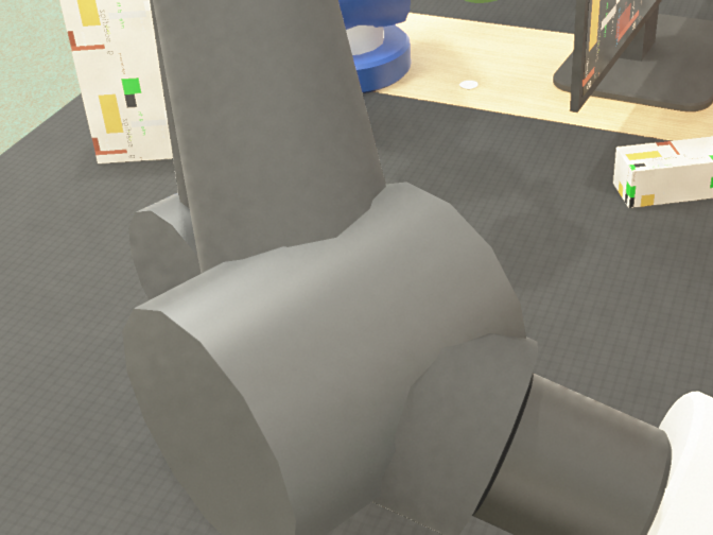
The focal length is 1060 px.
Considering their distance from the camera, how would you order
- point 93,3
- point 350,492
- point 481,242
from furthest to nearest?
1. point 93,3
2. point 481,242
3. point 350,492

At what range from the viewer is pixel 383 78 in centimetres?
115.8

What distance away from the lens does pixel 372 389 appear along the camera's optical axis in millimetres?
355

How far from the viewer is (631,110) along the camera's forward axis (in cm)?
109.2

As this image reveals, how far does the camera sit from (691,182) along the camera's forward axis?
36.88 inches

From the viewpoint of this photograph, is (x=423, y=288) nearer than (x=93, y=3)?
Yes

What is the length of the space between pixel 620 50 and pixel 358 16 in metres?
0.279

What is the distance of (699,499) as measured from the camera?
0.367 m

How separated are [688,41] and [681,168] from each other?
0.329 metres

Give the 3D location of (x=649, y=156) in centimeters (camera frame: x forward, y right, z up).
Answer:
(94.0, 26.0, 9.8)

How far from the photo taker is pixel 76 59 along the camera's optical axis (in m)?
1.005

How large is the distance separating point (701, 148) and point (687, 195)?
4.5 centimetres

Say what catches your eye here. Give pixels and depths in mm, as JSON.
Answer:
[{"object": "monitor", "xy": [653, 61], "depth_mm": 1161}]

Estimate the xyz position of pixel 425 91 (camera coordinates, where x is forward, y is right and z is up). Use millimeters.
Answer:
(1157, 76, 192)

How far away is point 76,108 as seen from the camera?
117.7 cm

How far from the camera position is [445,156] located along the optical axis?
1.041 meters

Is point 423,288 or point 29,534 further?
point 29,534

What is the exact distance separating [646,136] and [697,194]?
123mm
